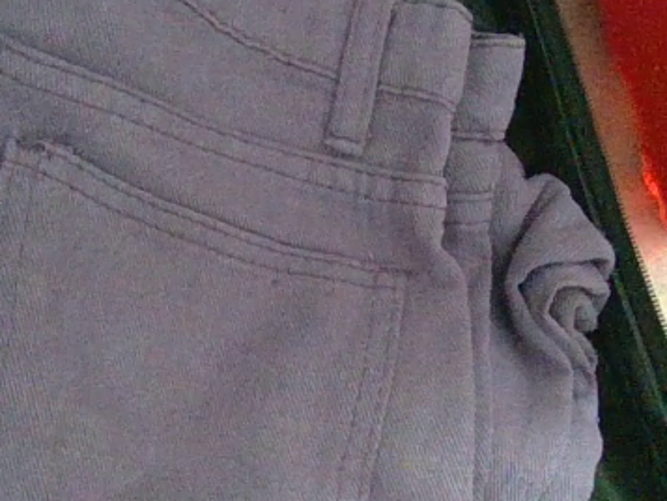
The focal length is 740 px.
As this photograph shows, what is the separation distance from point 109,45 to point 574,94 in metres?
0.167

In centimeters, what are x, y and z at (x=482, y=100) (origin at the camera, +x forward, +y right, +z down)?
(23.8, 4.7, -4.7)

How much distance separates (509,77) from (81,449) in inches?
6.74

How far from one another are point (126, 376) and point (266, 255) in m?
0.053

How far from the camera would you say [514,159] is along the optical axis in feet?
0.855

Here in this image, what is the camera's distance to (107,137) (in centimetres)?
20.7

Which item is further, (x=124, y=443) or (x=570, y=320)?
(x=570, y=320)

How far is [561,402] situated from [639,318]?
0.053m

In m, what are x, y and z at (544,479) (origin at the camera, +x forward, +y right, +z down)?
(0.231, 0.067, 0.073)

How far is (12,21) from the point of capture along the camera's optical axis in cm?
20.7

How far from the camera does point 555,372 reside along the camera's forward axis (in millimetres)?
239

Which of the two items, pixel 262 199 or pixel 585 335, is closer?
pixel 262 199

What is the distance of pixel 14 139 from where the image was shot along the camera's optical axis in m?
0.200

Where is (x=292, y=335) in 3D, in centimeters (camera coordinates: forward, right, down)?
(21.5, -1.2, 2.5)

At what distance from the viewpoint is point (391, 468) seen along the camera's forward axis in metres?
0.210

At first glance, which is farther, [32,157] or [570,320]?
[570,320]

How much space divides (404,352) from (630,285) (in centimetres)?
9.8

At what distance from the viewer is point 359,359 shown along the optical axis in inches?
8.50

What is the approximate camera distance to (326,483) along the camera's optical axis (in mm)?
208

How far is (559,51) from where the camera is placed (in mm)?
287

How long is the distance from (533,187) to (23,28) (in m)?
0.169
